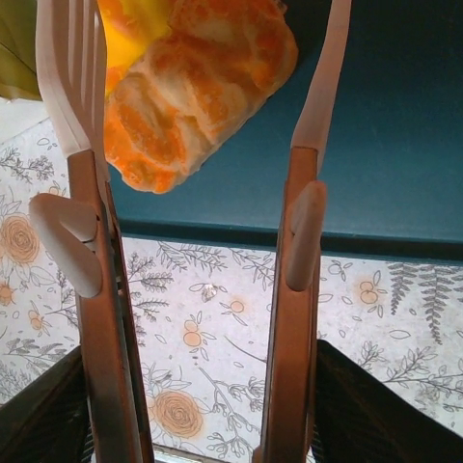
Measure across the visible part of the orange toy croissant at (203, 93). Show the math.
Actual size ≈ 5.6 cm
Edges: (152, 43), (239, 128)
Size in the image = √((239 − 152)² + (128 − 43)²) = 122 px
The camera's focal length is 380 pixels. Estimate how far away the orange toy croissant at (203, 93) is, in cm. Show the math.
Depth = focal length × actual size ÷ size in the image = 380 × 5.6 ÷ 122 = 17.4 cm
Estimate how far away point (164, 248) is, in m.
0.25
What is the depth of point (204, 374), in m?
0.26
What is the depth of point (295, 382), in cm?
7.6
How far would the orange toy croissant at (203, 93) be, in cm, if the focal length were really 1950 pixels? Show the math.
Depth = focal length × actual size ÷ size in the image = 1950 × 5.6 ÷ 122 = 89.5 cm
